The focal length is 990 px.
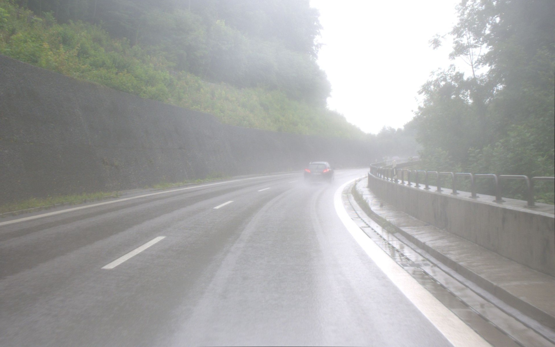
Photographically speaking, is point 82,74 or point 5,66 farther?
point 82,74

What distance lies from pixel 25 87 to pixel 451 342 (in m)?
27.1

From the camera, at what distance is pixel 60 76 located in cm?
3888

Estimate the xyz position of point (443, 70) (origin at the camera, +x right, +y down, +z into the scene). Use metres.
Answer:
(7.40, -4.33, 43.54)

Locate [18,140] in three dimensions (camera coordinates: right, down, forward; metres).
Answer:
(-7.90, -0.88, 30.37)

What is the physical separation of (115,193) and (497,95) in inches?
640

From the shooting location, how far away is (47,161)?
3255cm

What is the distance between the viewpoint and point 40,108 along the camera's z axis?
34.1m

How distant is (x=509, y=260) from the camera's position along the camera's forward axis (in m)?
13.5

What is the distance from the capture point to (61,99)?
37459 millimetres

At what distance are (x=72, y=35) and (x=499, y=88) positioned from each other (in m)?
35.1

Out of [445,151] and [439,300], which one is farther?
[445,151]

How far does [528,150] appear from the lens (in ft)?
111

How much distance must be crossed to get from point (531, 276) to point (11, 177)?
19547mm

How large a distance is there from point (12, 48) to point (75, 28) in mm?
30967

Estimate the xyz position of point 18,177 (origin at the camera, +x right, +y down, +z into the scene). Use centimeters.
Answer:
(-754, 22, 2908)

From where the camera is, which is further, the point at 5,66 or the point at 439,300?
the point at 5,66

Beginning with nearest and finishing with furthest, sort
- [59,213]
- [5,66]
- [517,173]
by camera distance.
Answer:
[59,213] → [5,66] → [517,173]

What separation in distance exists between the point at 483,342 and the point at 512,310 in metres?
1.43

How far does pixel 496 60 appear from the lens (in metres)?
43.1

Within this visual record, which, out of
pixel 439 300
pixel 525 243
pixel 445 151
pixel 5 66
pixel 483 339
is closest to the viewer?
pixel 483 339

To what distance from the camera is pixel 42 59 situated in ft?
127

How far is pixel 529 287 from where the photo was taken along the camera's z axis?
1066cm
